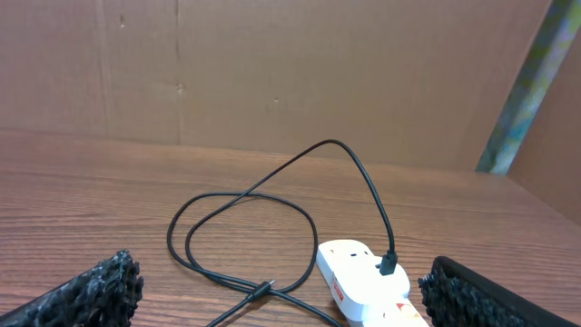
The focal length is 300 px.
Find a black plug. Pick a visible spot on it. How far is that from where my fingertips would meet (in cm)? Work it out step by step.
Where the fingertips would meet: at (287, 270), depth ≈ 9.5 cm
Black plug: at (390, 258), depth ≈ 26.6 cm
Ahead = object depth − fingertip depth = 26.6 − 9.5 = 17.1 cm
Right of the fingertips ≈ 9.3 cm
Down from the fingertips ≈ 5.3 cm
Distance = √(ahead² + right² + down²) = √(17.1² + 9.3² + 5.3²) = 20.2 cm
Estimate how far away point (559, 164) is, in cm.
54.9
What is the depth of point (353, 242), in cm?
35.2
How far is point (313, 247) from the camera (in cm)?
37.6
